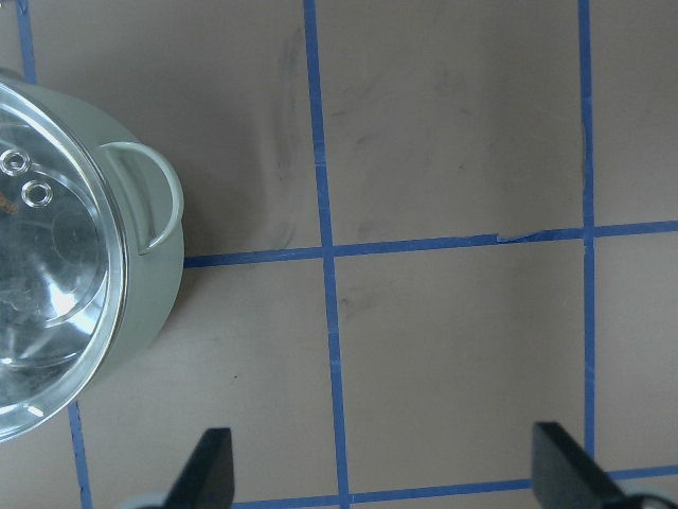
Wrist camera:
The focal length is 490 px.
What is the distance between point (464, 463) and point (600, 329), measured point to point? [cm] Round it. -> Around 18 centimetres.
what depth is point (341, 109) at
[cm] Round it. -> Around 42 centimetres.
How far is point (593, 99) from where the picture was taken? [cm] Round it. -> Around 43 centimetres.
What's the range from the camera to point (428, 229)? [cm] Round it. -> Around 44 centimetres.
Work out how far point (464, 463) is from the camera's viewpoint. [cm] Round it. -> Around 46 centimetres.
Quick one: depth of point (600, 329)? [cm] Round it. -> Around 45 centimetres.
